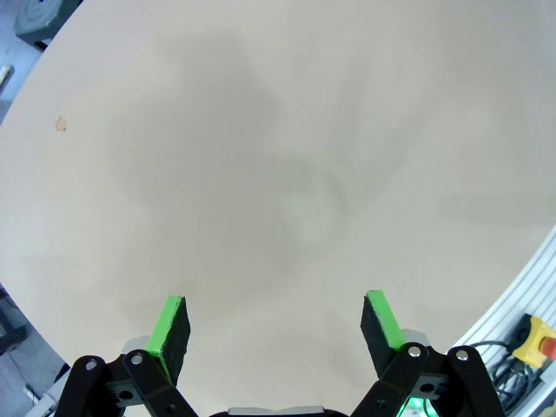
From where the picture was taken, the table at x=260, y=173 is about 28.4 centimetres away.
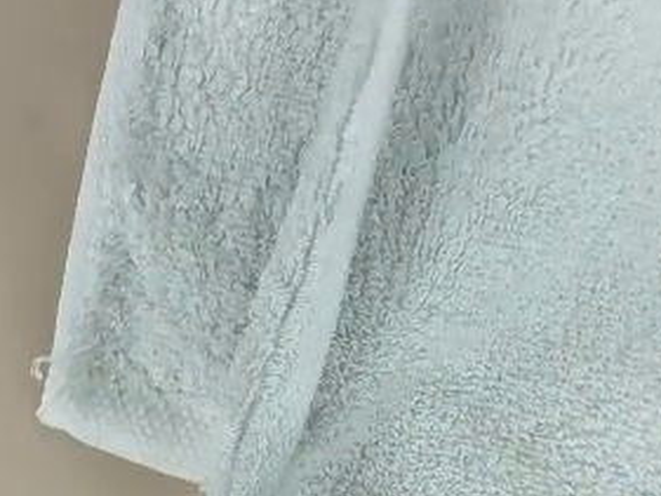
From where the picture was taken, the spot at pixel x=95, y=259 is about 17.3 centimetres away.
